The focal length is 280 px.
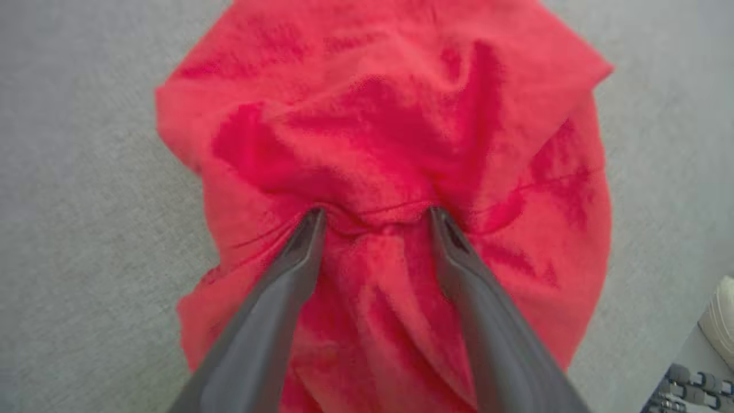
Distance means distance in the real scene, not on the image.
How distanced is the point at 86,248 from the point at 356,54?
141 mm

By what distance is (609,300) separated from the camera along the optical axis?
157 millimetres

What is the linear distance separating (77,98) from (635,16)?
1.317 ft

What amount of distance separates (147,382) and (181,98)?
113 millimetres

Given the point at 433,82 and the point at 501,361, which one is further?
the point at 433,82

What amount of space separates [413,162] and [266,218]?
56 mm

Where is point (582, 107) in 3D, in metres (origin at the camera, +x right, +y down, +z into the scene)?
(0.077, -0.031, 0.097)

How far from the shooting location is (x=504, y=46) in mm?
94

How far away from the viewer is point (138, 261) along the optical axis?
117 mm

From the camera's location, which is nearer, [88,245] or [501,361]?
[501,361]

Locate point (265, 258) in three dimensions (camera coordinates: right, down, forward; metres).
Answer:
(-0.034, 0.021, 0.096)

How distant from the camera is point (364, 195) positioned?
0.098 metres

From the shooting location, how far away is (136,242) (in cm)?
11.9

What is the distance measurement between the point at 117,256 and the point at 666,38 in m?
0.416

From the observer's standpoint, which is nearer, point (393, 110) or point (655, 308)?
point (393, 110)

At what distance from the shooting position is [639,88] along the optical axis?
19.8cm

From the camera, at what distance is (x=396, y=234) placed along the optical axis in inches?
4.10

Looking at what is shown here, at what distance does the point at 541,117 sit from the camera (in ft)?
0.298

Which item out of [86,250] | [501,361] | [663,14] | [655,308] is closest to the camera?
[501,361]

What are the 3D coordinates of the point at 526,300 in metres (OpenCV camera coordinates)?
(0.053, 0.034, 0.090)

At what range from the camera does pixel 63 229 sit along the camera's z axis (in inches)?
4.57

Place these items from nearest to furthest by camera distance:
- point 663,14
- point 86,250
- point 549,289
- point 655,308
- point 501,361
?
point 501,361, point 549,289, point 86,250, point 655,308, point 663,14

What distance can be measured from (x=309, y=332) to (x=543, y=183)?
102mm
